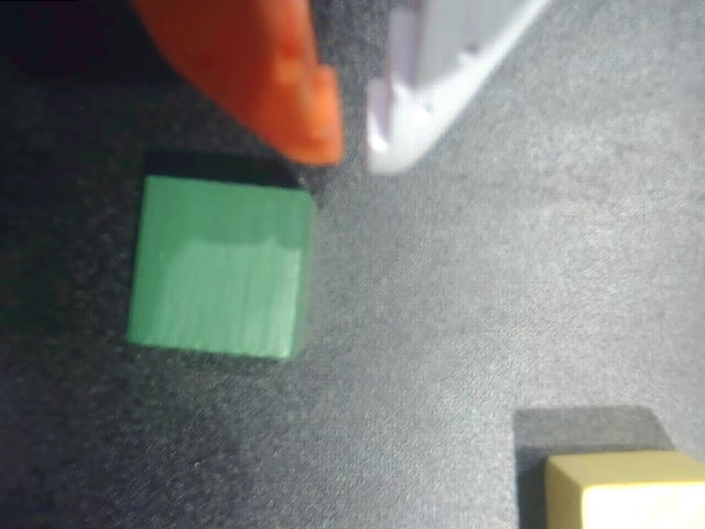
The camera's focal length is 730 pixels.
How far do you reckon the point at x=61, y=428 is from the point at x=294, y=417 in cm? Round it. Just the number.
Answer: 5
What's the distance to the point at x=61, y=428 from the camera position in cm? Round it. Just the number.
Answer: 15
Can you tell how far the point at x=294, y=417 is from the camera in cm? Round it. Just the number.
Answer: 15
